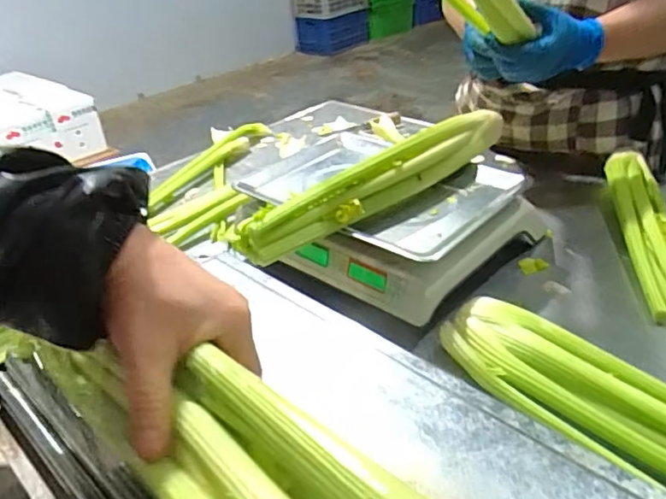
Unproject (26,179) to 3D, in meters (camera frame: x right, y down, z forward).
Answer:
(-0.152, -0.035, 0.284)

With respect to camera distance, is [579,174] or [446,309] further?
[579,174]

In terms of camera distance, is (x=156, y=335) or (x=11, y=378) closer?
(x=156, y=335)

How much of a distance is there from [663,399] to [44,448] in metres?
0.489

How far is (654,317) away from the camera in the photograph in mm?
635

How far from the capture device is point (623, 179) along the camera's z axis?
32.89 inches

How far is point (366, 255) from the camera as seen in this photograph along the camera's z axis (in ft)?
2.170

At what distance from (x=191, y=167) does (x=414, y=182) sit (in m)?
0.517

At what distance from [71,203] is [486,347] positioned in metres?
0.433

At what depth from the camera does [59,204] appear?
11.00 inches

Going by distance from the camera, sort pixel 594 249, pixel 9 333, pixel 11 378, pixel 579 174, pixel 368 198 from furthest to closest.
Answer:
pixel 579 174 > pixel 594 249 > pixel 368 198 > pixel 9 333 > pixel 11 378

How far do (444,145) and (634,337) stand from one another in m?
0.321

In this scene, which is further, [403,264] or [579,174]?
[579,174]

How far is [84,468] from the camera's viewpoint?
34.8cm

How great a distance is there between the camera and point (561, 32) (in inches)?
29.26

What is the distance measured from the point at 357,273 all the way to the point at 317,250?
6.2 centimetres

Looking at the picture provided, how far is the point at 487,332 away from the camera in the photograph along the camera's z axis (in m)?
0.590

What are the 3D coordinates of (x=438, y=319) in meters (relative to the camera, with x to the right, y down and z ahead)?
(0.116, 0.078, 0.632)

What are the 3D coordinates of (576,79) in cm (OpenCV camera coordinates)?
(38.3, -26.7, 90.2)

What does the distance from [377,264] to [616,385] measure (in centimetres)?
26.8

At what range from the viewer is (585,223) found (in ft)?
2.795

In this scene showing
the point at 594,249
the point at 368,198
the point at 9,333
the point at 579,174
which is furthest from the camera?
the point at 579,174

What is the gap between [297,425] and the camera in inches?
9.44
